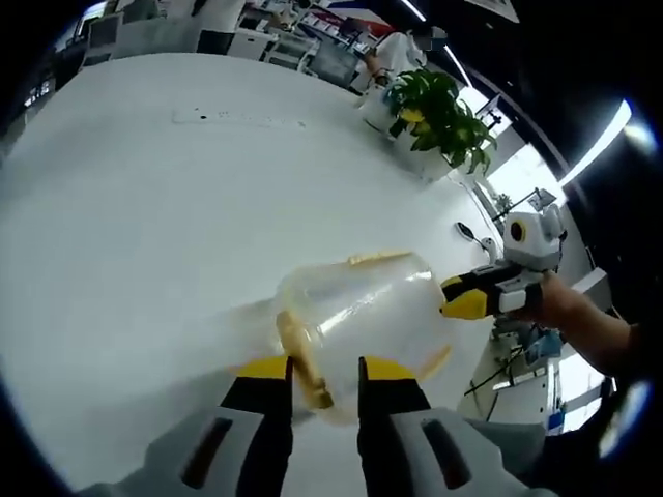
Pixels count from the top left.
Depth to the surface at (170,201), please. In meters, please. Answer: around 0.179m
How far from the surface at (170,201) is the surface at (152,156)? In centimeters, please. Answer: around 8.6cm
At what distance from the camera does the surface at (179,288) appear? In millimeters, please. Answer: around 152mm
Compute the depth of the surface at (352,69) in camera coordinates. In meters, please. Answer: around 1.713m
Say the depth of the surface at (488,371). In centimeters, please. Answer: around 190.5cm
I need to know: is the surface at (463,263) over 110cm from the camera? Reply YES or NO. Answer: NO
